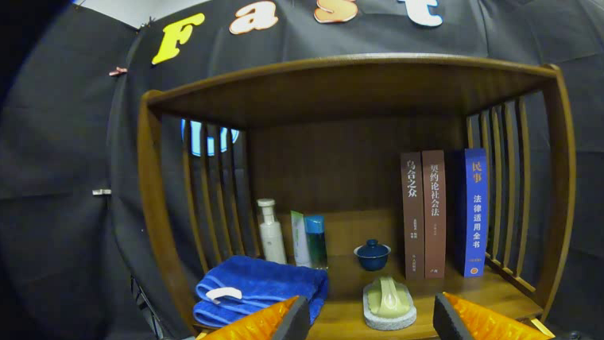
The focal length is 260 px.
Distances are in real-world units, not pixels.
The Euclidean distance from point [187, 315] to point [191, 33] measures 1415 millimeters.
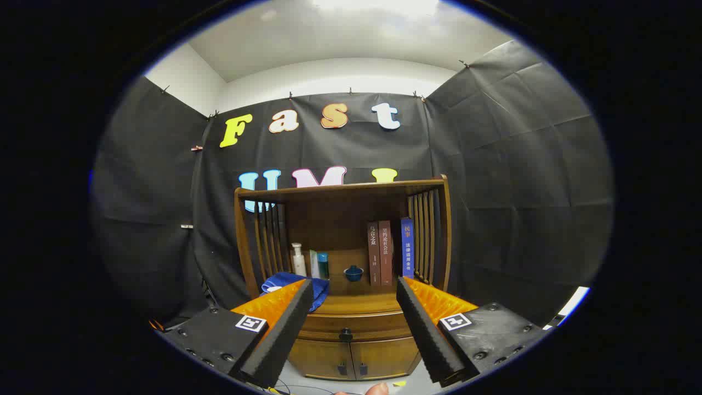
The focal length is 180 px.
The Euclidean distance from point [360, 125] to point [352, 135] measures 125 millimeters.
